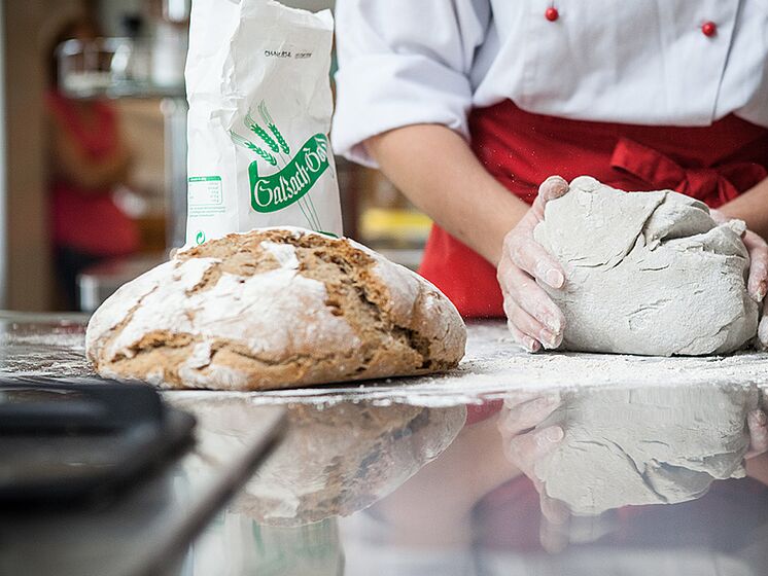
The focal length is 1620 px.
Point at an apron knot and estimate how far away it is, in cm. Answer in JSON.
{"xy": [685, 177], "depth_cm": 155.6}
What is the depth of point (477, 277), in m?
1.607
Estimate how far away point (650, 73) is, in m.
1.543
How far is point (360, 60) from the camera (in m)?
1.624
